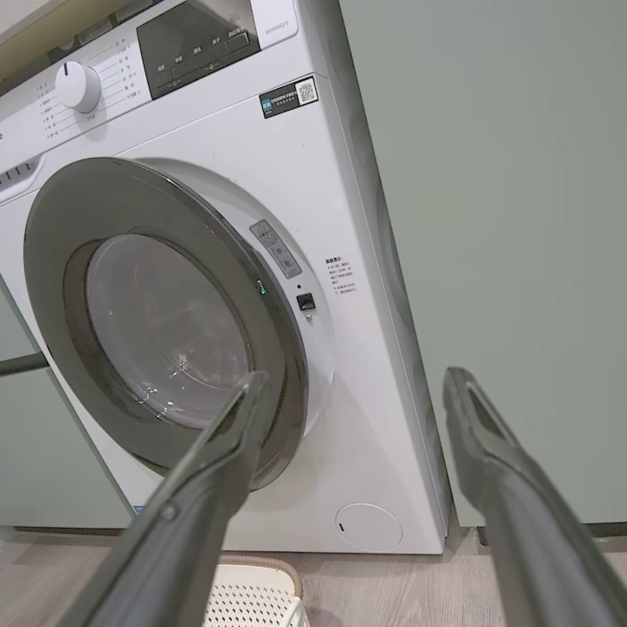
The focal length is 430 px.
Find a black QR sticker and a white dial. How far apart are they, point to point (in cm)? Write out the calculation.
Black QR sticker: at (287, 94), depth ~ 46.7 cm
White dial: at (77, 86), depth ~ 50.3 cm
Offset across the image ~ 26.6 cm
Depth offset = 50.3 - 46.7 = 3.6 cm
Straight-line distance = sqrt(offset across the image**2 + depth offset**2) = sqrt(26.6**2 + 3.6**2) = 26.8 cm
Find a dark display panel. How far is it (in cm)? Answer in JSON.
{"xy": [192, 40], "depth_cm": 47.5}
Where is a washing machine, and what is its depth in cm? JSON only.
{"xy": [372, 367], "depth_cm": 56.9}
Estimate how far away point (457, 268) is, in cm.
50.1
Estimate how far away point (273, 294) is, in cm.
52.5
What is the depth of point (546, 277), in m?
0.48
